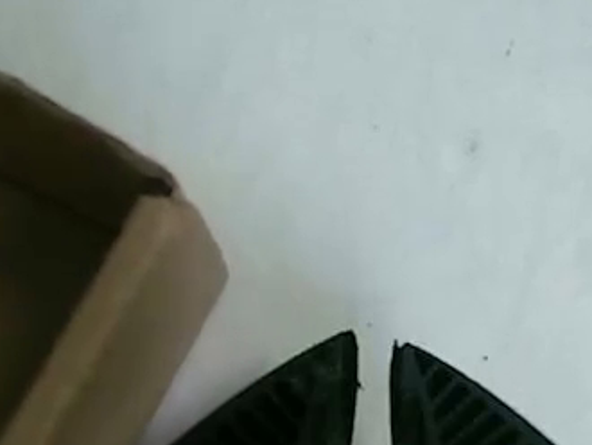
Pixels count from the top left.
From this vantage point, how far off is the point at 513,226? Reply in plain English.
Depth: 6.6 inches.
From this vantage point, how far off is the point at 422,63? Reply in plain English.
Depth: 7.0 inches.
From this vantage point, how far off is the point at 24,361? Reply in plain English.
Depth: 6.3 inches.
